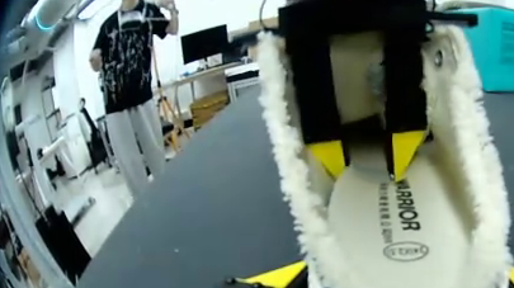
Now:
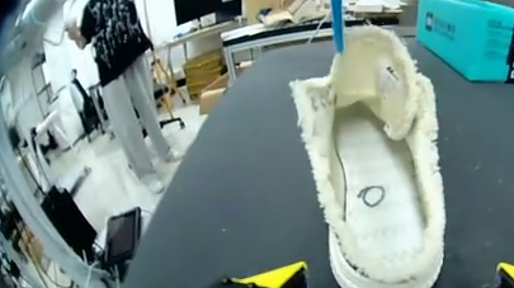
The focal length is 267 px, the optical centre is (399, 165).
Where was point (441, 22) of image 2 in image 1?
hidden
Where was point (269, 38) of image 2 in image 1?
hidden
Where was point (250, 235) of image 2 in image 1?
[210, 257]
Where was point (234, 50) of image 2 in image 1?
[237, 86]
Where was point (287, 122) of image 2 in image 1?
hidden
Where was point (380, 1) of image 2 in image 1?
hidden
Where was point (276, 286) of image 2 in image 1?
on the gripper
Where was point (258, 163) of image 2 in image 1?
[238, 173]
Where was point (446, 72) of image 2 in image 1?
hidden
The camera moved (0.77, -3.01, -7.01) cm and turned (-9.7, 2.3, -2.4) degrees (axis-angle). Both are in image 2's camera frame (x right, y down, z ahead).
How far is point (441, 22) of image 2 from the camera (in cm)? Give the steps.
Same point in image 1: hidden, so can't triangulate
Estimated depth ≈ 54.0 cm
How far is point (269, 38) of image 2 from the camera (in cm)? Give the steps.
Same point in image 1: hidden, so can't triangulate
Estimated depth ≈ 114.9 cm
